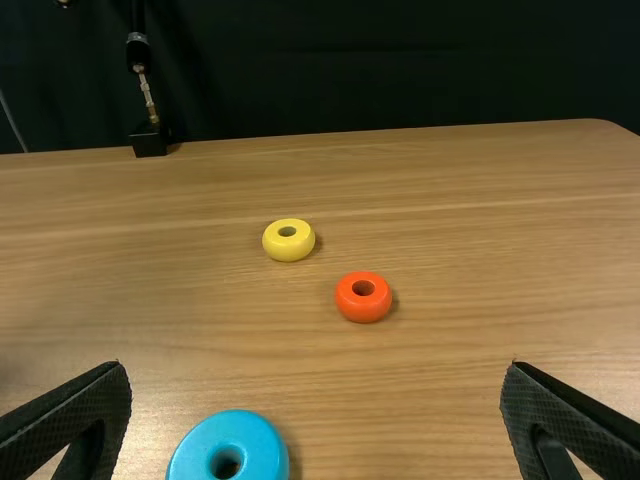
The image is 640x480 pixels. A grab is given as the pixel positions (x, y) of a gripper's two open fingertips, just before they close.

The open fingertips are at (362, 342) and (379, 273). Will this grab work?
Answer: Yes

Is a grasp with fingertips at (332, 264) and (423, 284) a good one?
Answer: No

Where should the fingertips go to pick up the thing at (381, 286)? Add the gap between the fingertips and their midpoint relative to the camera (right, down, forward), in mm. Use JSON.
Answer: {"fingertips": [[321, 302], [404, 306]], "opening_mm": 64, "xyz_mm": [38, 49, 302]}

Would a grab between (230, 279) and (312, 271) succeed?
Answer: No

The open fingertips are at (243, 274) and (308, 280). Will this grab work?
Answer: No

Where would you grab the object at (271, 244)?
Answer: [[251, 250], [326, 242]]

